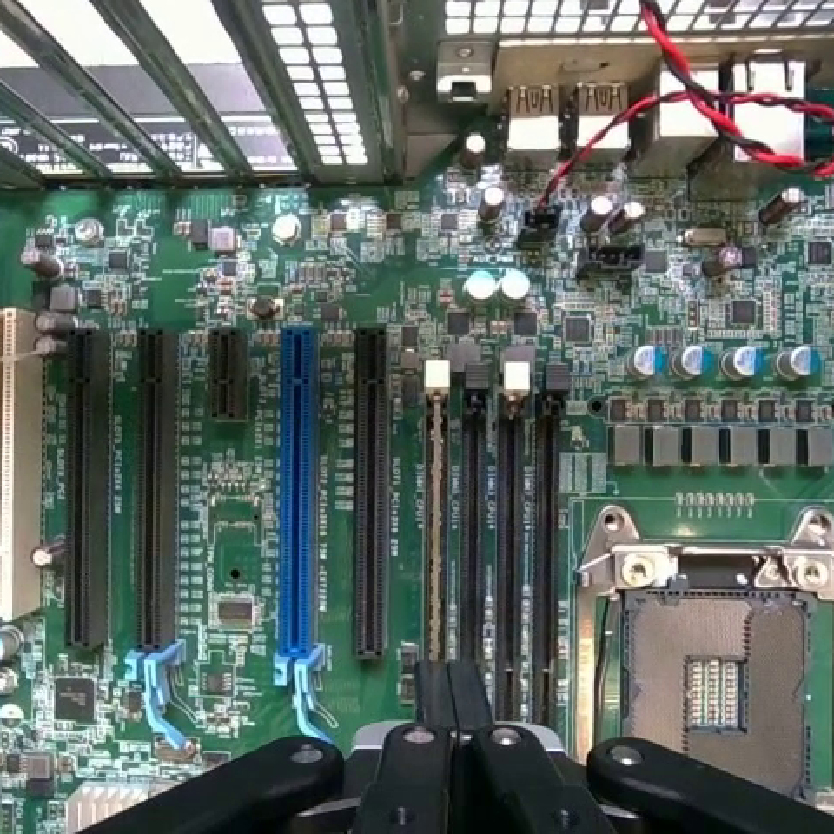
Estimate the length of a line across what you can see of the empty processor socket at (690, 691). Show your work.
Physical size ≈ 4.8 cm
Edge pixels: (628, 690), (804, 693)
Size in the image = √((804 − 628)² + (693 − 690)²) = 176 px
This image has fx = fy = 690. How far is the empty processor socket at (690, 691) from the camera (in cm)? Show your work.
Distance = focal length × physical size ÷ size in the image = 690 × 4.8 ÷ 176 = 18.8 cm
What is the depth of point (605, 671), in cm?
19.1
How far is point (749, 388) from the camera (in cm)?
19.0
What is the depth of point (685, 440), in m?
0.188
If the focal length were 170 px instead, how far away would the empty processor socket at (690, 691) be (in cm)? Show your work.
Distance = focal length × physical size ÷ size in the image = 170 × 4.8 ÷ 176 = 4.6 cm
